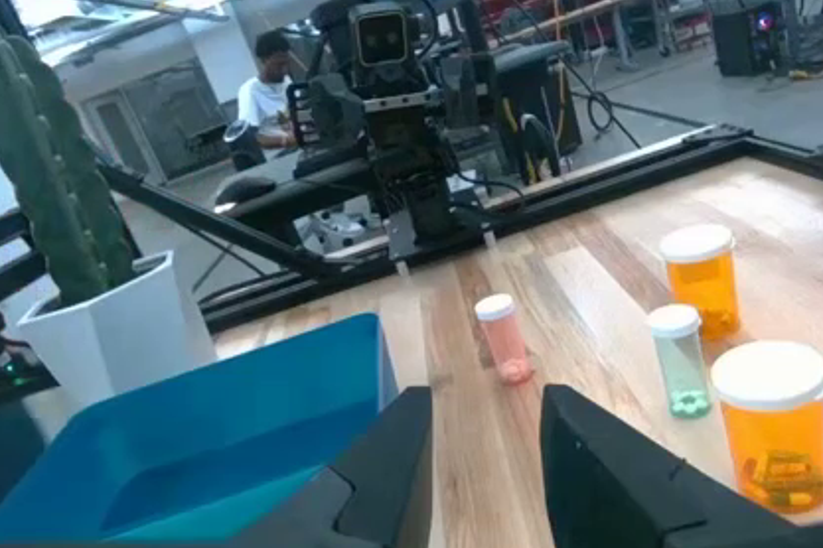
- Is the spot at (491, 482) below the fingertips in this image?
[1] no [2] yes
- 2
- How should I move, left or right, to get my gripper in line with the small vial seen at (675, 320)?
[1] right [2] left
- 1
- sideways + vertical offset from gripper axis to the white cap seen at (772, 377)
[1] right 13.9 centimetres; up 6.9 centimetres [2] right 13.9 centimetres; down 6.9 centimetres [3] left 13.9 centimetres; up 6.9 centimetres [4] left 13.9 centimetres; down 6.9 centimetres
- 2
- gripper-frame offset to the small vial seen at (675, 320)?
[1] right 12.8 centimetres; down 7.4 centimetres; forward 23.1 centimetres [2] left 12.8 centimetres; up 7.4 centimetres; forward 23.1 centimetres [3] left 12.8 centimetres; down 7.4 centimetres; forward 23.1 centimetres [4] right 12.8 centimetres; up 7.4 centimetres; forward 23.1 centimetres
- 1
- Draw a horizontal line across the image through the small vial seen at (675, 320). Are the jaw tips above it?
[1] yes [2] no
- 2
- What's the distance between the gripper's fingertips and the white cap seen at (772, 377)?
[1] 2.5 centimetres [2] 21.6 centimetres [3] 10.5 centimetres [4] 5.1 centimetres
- 2
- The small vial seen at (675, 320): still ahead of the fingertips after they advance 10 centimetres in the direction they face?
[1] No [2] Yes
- 2
